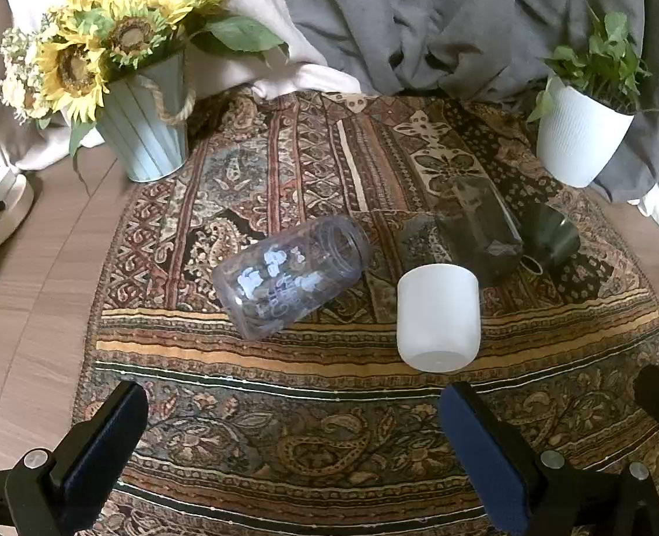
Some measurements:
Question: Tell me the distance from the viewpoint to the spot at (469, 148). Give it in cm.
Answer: 49.2

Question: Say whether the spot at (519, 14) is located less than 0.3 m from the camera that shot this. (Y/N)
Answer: N

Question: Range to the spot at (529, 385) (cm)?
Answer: 26.8

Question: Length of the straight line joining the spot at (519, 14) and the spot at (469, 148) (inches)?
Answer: 9.9

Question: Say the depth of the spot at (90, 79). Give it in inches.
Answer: 9.7

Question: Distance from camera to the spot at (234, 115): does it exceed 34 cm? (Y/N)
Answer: Y

